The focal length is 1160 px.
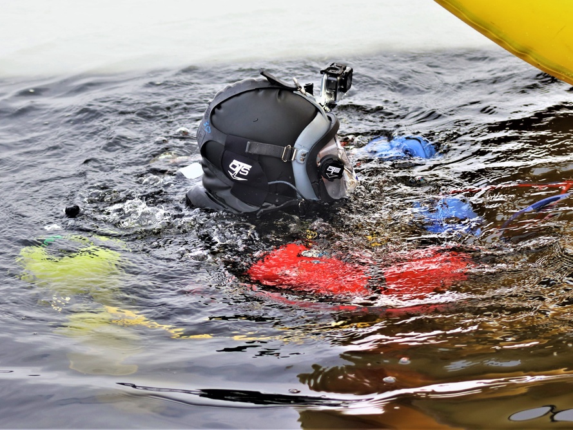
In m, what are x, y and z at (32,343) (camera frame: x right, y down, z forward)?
(-1.10, 0.56, 5.01)

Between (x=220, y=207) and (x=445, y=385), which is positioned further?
(x=220, y=207)

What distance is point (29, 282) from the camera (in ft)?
19.5

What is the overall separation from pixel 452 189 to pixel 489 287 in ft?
6.14

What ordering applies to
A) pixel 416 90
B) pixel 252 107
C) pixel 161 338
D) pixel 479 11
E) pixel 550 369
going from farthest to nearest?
pixel 416 90 → pixel 479 11 → pixel 252 107 → pixel 161 338 → pixel 550 369

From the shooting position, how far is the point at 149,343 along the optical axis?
493 cm

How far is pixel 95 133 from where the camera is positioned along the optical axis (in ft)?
31.1

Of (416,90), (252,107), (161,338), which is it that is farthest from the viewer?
(416,90)

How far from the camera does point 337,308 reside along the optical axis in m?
5.23

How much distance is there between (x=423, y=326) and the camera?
15.7ft

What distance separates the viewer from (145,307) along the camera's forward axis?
18.2ft

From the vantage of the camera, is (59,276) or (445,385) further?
(59,276)

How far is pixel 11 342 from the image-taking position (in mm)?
5093

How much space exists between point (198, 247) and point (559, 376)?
293 cm

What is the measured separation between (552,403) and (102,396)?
5.28 ft

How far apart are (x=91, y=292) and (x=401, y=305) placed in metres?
1.59

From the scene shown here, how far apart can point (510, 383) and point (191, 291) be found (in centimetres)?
222

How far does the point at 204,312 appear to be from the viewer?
5425mm

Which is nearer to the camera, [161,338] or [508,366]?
[508,366]

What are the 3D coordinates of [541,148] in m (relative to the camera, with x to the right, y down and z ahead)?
(1.69, -0.44, 7.67)

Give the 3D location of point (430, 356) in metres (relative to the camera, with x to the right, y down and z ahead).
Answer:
(0.54, 0.53, 4.35)

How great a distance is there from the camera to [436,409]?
3.80m

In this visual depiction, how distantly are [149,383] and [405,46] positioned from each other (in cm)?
820
